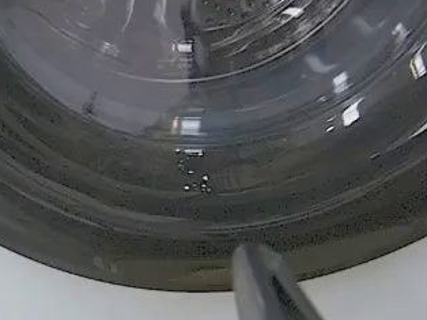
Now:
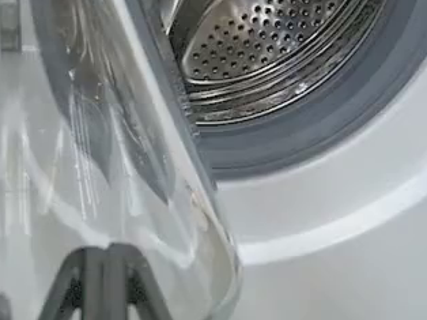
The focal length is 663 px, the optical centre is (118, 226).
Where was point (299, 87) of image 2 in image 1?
[329, 8]
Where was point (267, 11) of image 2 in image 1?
out of view
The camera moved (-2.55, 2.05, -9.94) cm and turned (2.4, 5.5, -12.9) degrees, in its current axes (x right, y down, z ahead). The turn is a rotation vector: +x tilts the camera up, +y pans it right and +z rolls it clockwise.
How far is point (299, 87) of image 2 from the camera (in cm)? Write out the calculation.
Same point in image 1: (329, 8)
Lens distortion: small
With the camera's turn undone = (329, 8) rotated by (-2.4, -5.5, 12.9) degrees = (297, 87)
Shift in x = 297 − 299 = -2 px, too small to triangulate
Estimated depth ≈ 55.7 cm
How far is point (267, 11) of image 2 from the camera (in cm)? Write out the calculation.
Same point in image 1: out of view, so can't triangulate
Estimated depth ≈ 83.7 cm
